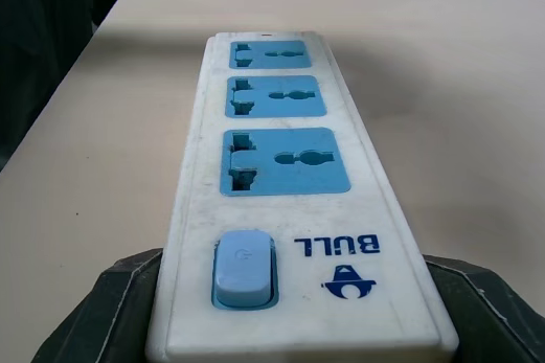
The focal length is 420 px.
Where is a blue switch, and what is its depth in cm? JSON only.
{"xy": [243, 265], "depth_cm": 7.5}
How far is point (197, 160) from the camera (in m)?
0.109
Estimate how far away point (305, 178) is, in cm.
10.0
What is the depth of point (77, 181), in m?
0.153
